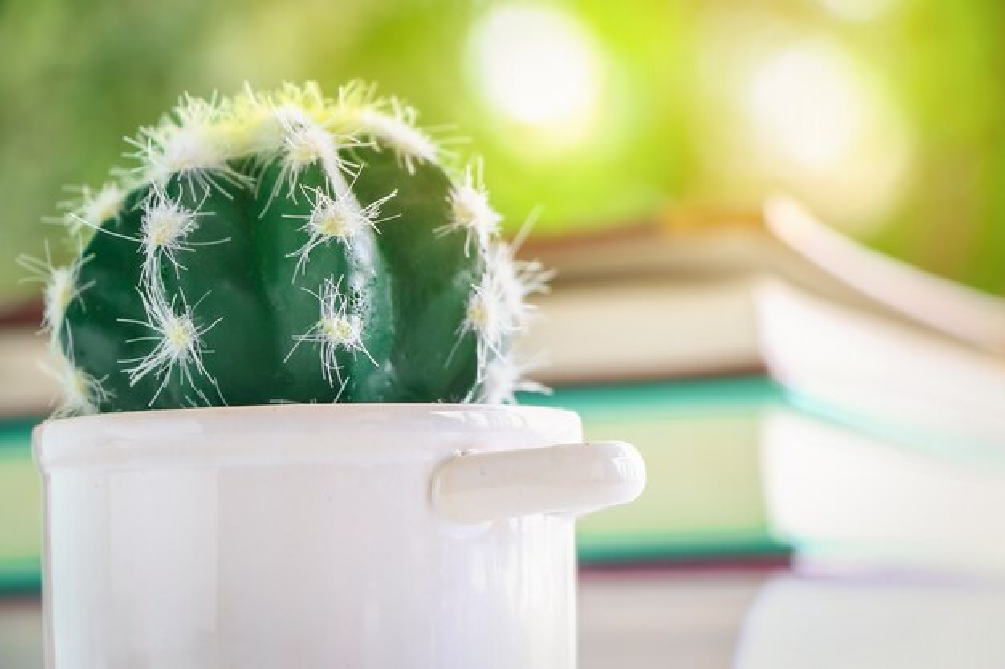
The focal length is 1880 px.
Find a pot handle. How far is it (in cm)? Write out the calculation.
Pixel: (537, 482)
Endpoints: (432, 491), (644, 470)
Apparent size = sqrt((644 - 432)**2 + (491 - 470)**2) = 213 px
True size ~ 2.6 cm
Distance = focal length * true size / apparent size = 1880 * 2.6 / 213 = 22.9 cm
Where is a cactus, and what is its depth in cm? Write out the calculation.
Pixel: (288, 262)
Endpoints: (37, 271), (538, 267)
Apparent size = sqrt((538 - 37)**2 + (271 - 267)**2) = 501 px
True size ~ 6.7 cm
Distance = focal length * true size / apparent size = 1880 * 6.7 / 501 = 25.1 cm
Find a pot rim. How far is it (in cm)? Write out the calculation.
Pixel: (292, 432)
Endpoints: (32, 441), (577, 422)
Apparent size = sqrt((577 - 32)**2 + (441 - 422)**2) = 545 px
True size ~ 6.7 cm
Distance = focal length * true size / apparent size = 1880 * 6.7 / 545 = 23.1 cm
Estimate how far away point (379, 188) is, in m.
0.252
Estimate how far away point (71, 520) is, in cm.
24.2
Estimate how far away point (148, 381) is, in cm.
25.1
